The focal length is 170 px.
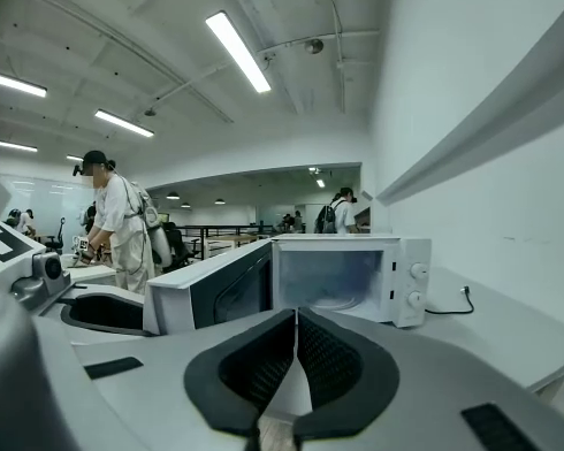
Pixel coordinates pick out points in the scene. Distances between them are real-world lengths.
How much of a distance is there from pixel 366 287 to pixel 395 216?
6.273ft

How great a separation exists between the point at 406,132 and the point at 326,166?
190.3 centimetres

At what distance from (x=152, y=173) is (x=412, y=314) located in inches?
233.71

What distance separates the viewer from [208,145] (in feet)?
11.908

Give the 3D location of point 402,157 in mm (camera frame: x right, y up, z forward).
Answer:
(1021, 592, 1230)

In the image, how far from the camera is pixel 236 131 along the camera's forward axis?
11.115 ft

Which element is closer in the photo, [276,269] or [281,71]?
[276,269]

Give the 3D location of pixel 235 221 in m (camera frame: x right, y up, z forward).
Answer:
(-1.351, 0.115, 5.004)

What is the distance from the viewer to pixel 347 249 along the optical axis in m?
0.411

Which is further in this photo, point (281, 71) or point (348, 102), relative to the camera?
point (348, 102)

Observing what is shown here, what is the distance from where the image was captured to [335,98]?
2.485 metres

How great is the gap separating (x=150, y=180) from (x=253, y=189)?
3.066 m

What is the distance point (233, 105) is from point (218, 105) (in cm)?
28.6

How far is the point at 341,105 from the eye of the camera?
2.511 meters

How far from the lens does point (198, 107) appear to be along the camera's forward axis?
116.58 inches

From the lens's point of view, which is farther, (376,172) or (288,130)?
(288,130)

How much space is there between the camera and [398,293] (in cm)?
37.6

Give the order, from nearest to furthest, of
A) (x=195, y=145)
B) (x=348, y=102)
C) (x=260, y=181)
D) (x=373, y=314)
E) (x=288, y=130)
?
(x=373, y=314)
(x=348, y=102)
(x=288, y=130)
(x=195, y=145)
(x=260, y=181)

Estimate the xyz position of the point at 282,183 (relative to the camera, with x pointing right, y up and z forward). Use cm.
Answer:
(0.6, 117.0, 477.6)

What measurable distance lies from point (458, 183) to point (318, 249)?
1.003 meters

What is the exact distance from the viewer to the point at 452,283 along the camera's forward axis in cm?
60.4

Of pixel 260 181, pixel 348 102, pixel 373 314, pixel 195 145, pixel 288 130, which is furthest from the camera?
pixel 260 181

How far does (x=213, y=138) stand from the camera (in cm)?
358.2
